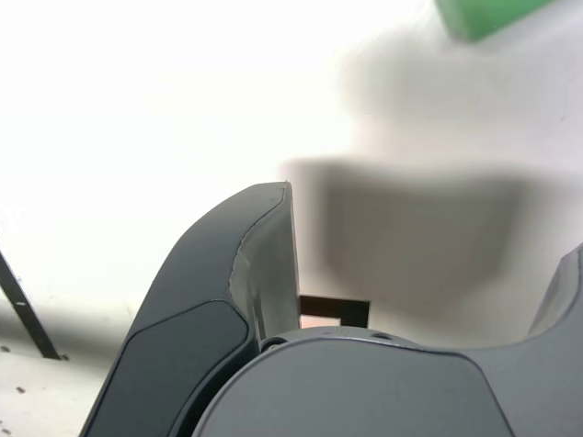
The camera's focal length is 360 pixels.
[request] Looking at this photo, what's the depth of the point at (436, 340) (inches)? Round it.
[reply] 9 in
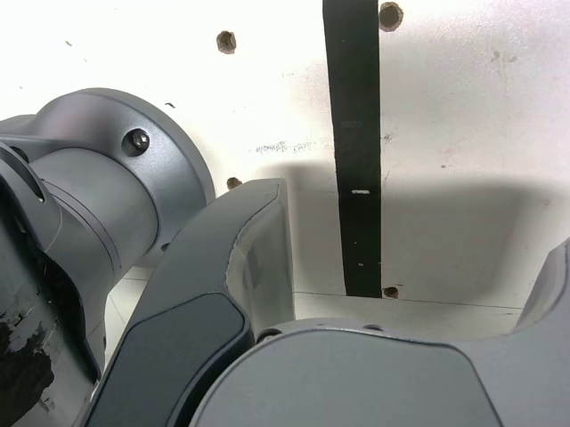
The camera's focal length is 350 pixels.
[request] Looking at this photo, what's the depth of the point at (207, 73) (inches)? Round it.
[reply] 6 in
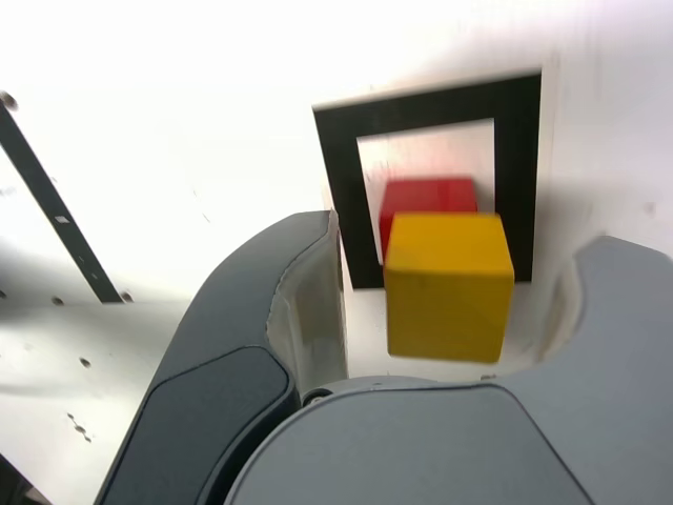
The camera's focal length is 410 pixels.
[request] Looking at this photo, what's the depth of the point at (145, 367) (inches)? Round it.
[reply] 13 in
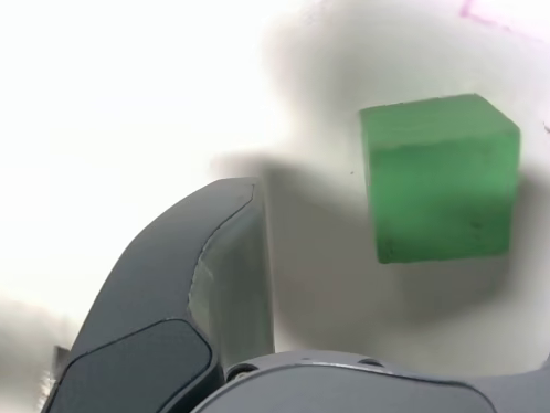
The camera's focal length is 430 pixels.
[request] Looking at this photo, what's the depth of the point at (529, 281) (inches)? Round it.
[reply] 7 in
